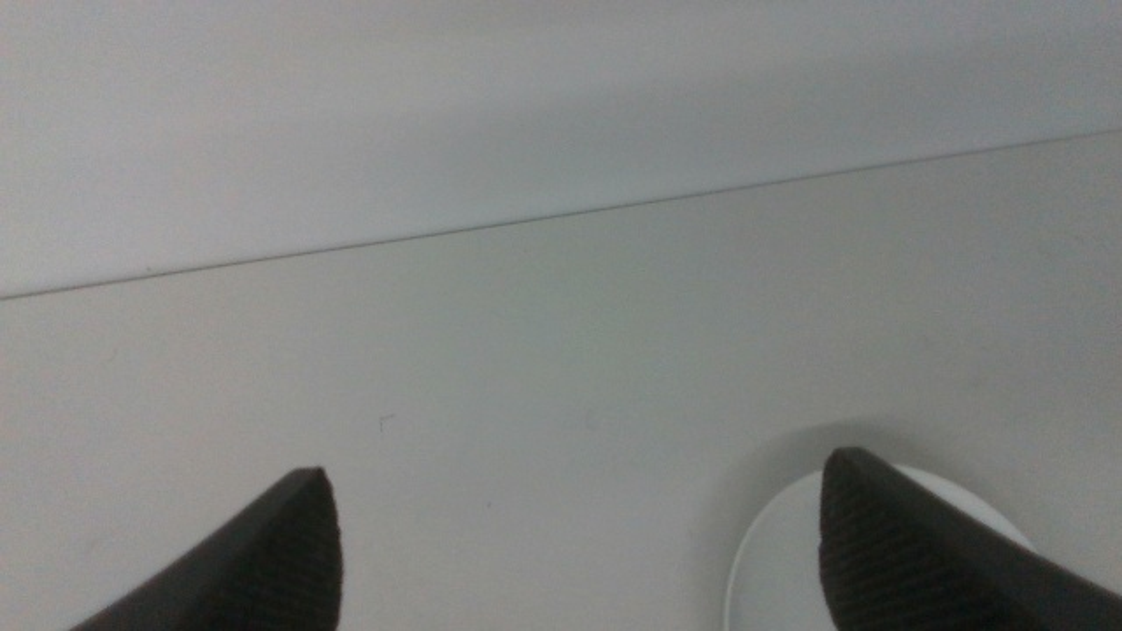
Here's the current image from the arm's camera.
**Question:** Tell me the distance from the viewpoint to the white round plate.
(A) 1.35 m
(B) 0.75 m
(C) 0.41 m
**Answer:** C

